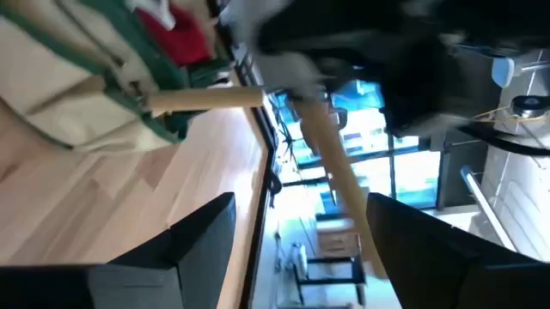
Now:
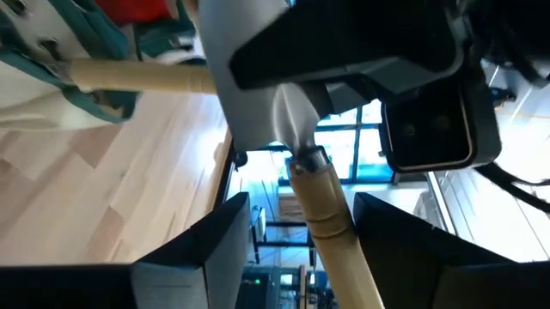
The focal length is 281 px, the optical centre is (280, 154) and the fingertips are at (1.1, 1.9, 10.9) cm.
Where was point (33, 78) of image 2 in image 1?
[123, 109]
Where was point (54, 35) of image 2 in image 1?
[138, 77]
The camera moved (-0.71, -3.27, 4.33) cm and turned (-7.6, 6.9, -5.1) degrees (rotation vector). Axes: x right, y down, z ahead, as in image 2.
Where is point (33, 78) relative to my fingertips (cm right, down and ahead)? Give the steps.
Match in image 1: (123, 109)
Lens distortion: small
With the camera's turn undone = (123, 109) rotated by (7.6, -6.9, 5.1) degrees = (75, 47)
Shift in x = 75 - 33 = 42 px
Pixels from centre = 75 - 280 = -205 px
Depth = (focal length · move right - pixels from centre · move ahead) / shift = (281 · (-0.71) - (-205) · 4.33) / 42 = (-199.51 - (-887.65)) / 42 = 688.14 / 42 = 16.4 cm
Right of the camera ≈ -14.6 cm
Down from the camera ≈ -4.5 cm
From the fingertips = (right, down, depth) - fingertips = (-14.6, -4.5, 16.4) - (1.1, 1.9, 10.9) = (-15.7, -6.4, 5.5) cm
Is that point where the fingertips would close? no
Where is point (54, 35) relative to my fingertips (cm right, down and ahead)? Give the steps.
Match in image 1: (138, 77)
Lens distortion: small
With the camera's turn undone = (138, 77) rotated by (7.6, -6.9, 5.1) degrees = (94, 12)
Shift in x = 94 - 54 = 40 px
Pixels from centre = 94 - 280 = -186 px
Depth = (focal length · move right - pixels from centre · move ahead) / shift = (281 · (-0.71) - (-186) · 4.33) / 40 = (-199.51 - (-805.38)) / 40 = 605.87 / 40 = 15.1 cm
Right of the camera ≈ -12.4 cm
Down from the camera ≈ -6.5 cm
From the fingertips = (right, down, depth) - fingertips = (-12.4, -6.5, 15.1) - (1.1, 1.9, 10.9) = (-13.5, -8.4, 4.2) cm
Is that point where the fingertips would close? no
